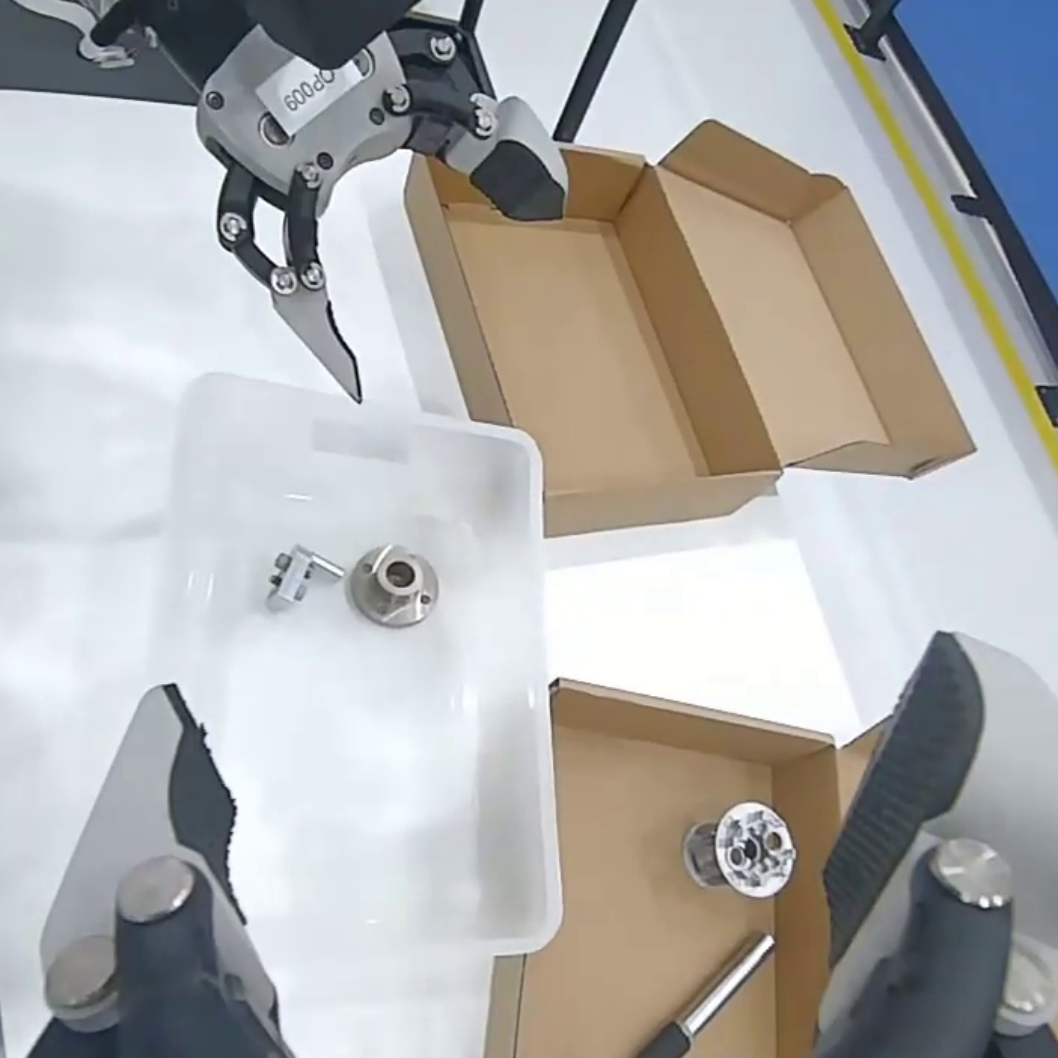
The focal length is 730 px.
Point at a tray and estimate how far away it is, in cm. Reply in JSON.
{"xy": [383, 763], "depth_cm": 43.9}
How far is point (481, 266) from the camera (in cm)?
61.2
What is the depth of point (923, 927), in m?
0.071
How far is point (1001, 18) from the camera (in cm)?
190.6
